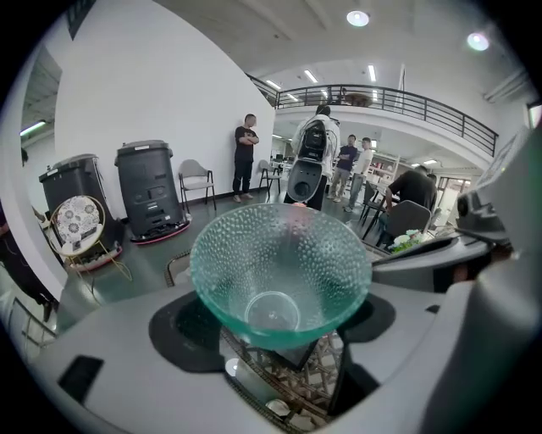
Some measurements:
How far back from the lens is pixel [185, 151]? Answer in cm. About 164.6 cm.
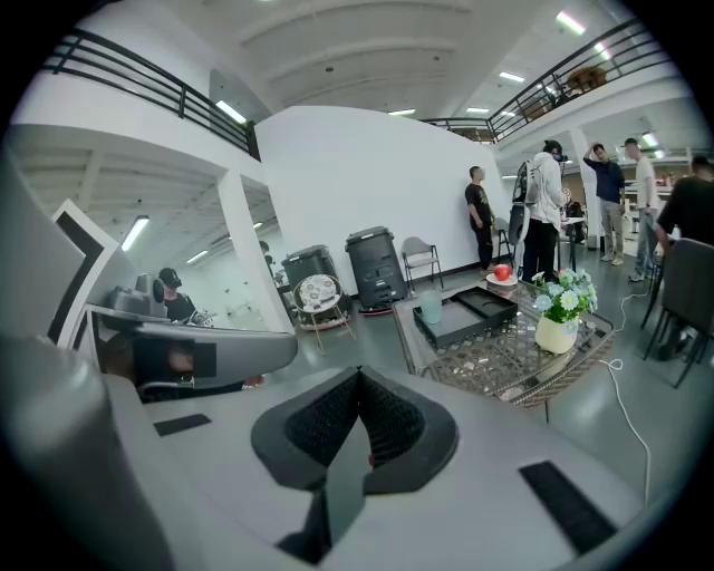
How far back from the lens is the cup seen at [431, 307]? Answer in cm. About 52.5 cm.
